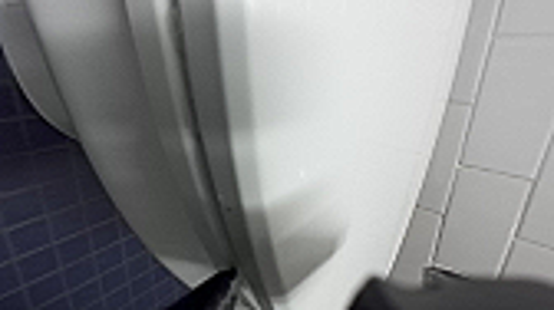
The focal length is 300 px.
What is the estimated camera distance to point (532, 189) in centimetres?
36.6

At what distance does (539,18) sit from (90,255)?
722mm

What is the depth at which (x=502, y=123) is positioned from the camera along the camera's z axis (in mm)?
368

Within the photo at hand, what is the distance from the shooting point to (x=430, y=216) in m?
0.447

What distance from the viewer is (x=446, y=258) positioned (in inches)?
17.38

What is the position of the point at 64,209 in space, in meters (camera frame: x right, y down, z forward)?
(-0.331, 0.073, 0.466)

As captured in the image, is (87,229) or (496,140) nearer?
(496,140)

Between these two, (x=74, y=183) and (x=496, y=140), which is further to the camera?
(x=74, y=183)

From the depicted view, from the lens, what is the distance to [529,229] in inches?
14.74

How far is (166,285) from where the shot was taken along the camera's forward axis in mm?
668

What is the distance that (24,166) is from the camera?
16.28 inches

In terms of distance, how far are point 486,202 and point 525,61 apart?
0.595 feet

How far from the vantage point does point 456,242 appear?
429mm

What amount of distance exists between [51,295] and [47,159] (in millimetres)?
227

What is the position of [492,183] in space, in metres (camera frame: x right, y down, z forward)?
(0.289, 0.026, 0.387)

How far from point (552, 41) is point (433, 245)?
0.297 m

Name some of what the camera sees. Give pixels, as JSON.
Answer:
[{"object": "lid", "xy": [347, 123]}]
